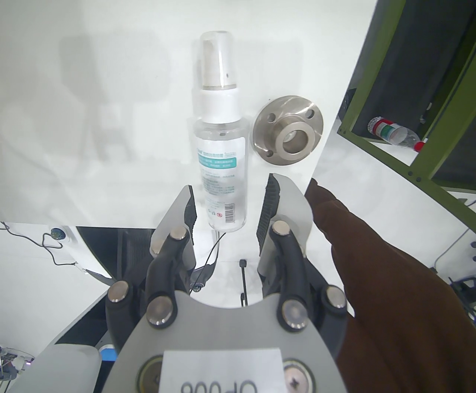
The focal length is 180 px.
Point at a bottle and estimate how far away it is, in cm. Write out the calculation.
Position in the image: (387, 130)
Edges: (391, 144), (400, 125)
Size in the image = sqrt((400 - 391)^2 + (144 - 125)^2) = 21 px
Actual size ≈ 6.4 cm
Distance from the camera = focal length * actual size / size in the image = 180 * 6.4 / 21 = 54.9 cm
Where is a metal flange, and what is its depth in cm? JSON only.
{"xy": [288, 127], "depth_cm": 12.3}
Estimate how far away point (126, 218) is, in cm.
20.4
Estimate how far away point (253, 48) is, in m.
0.11
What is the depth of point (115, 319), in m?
0.06
